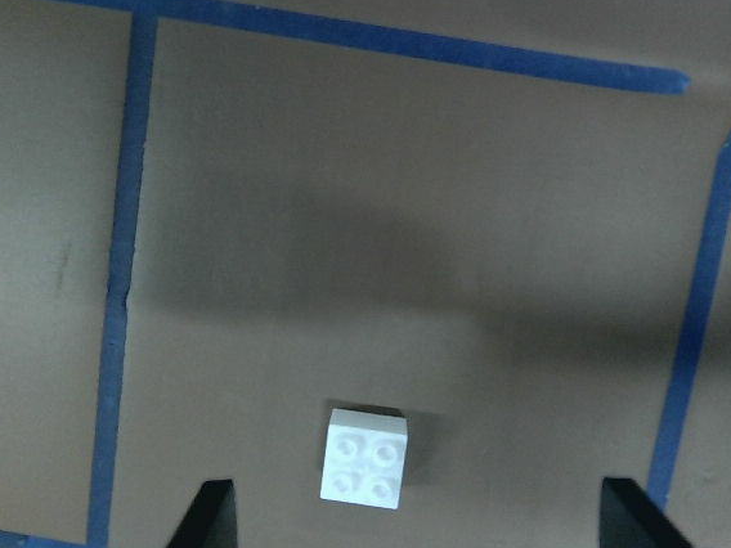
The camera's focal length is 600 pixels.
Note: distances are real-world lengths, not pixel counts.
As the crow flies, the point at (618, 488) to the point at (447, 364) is 11.8 cm.
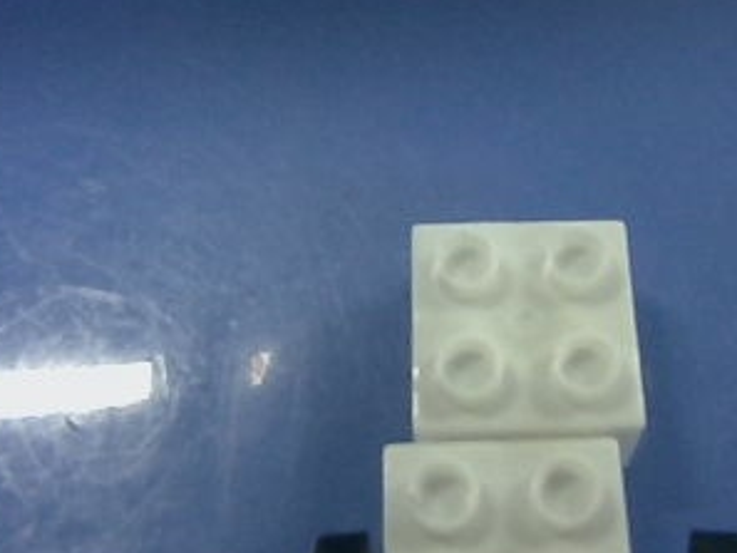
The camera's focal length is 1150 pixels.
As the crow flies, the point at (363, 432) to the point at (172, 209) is 5.2 cm.
